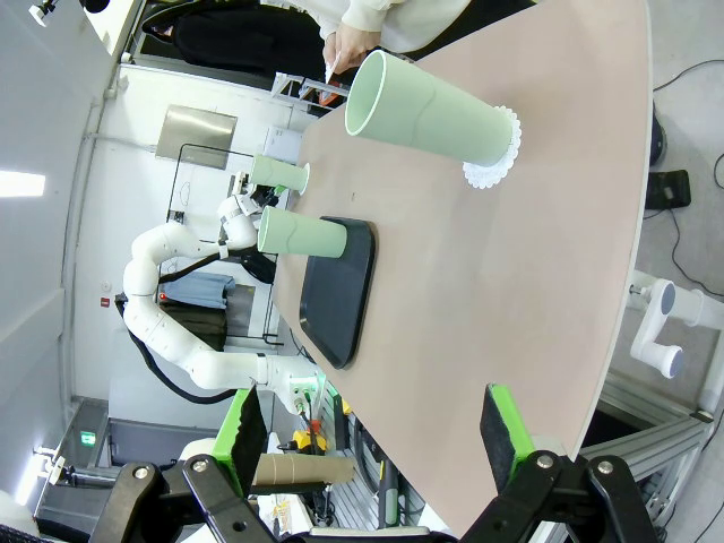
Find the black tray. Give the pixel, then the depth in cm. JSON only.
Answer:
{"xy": [337, 307], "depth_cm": 76.6}

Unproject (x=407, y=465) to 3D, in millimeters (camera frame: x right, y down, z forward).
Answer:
(56, 230, 487)

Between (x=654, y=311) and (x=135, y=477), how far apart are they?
77.4 centimetres

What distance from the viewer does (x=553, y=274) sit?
331mm

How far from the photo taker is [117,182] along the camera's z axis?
12.546 feet

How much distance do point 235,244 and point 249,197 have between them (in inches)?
6.55

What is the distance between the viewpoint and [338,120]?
952mm

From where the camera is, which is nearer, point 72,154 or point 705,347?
point 705,347

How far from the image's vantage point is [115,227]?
12.840 ft

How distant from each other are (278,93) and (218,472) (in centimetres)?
424.9

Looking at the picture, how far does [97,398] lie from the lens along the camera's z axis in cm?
415.9

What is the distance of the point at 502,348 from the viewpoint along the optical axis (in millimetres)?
377

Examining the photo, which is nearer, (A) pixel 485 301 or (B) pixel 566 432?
(B) pixel 566 432

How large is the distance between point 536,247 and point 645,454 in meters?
0.56

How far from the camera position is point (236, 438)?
11.6 cm

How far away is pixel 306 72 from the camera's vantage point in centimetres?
235.2

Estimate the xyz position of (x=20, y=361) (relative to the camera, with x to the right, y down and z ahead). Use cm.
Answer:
(-288.1, 64.3, 254.8)

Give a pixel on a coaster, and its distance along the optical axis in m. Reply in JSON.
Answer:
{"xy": [484, 177], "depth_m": 0.431}

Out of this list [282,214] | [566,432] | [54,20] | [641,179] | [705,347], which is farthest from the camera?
[54,20]
